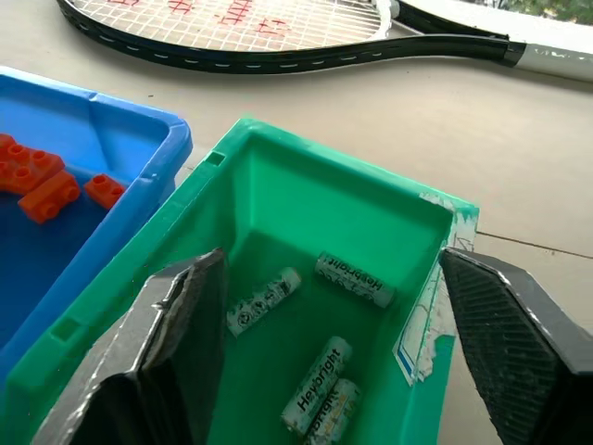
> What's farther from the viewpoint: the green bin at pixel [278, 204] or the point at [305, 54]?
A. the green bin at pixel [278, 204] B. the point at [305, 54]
B
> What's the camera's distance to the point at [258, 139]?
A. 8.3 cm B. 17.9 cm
B
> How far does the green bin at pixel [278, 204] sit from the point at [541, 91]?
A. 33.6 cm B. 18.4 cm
A
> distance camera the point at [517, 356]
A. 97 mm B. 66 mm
B
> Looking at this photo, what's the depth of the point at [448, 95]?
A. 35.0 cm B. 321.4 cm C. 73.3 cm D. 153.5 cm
A
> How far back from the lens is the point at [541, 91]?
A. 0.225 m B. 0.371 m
B
